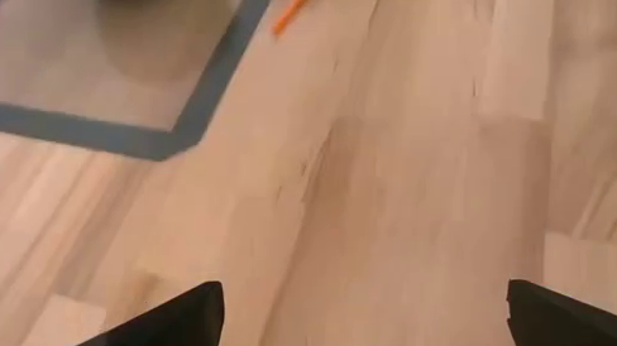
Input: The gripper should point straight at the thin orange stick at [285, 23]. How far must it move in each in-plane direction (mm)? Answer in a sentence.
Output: For a straight-on approach to the thin orange stick at [285, 23], shift the end effector 50mm left and 102mm up.
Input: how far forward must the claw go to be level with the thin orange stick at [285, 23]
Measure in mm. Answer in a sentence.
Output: In the pointing direction, the distance still to close between the jaws and the thin orange stick at [285, 23] is 278mm.
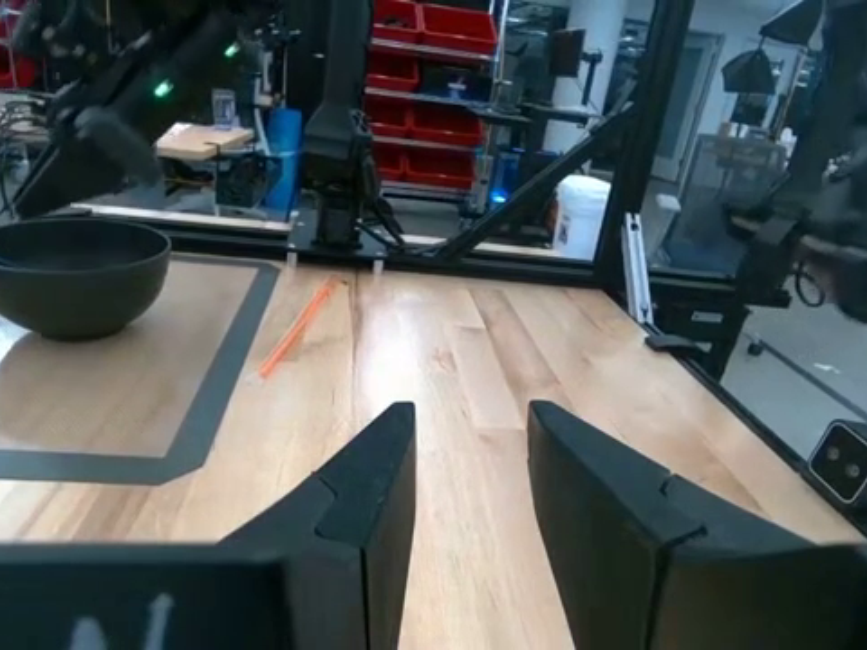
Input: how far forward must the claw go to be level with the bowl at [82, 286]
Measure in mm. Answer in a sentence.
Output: In the pointing direction, the distance still to close between the jaws and the bowl at [82, 286] is 313mm.
